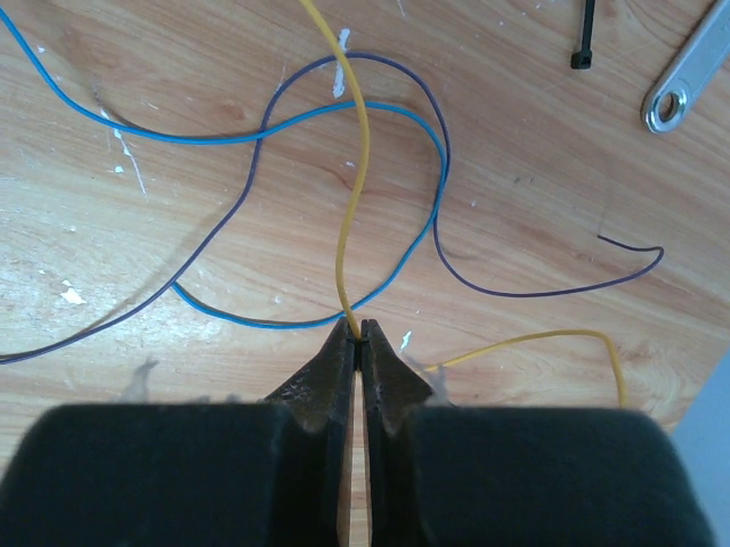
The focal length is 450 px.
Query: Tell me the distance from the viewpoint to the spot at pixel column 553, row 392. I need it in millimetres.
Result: 304 millimetres
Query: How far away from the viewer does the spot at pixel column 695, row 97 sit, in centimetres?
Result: 23.8 centimetres
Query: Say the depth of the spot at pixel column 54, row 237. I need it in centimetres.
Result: 16.9 centimetres
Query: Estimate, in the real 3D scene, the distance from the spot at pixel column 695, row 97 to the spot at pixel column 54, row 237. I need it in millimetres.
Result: 317 millimetres
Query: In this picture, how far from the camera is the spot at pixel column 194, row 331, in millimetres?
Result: 202 millimetres
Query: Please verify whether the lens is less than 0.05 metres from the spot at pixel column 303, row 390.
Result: No
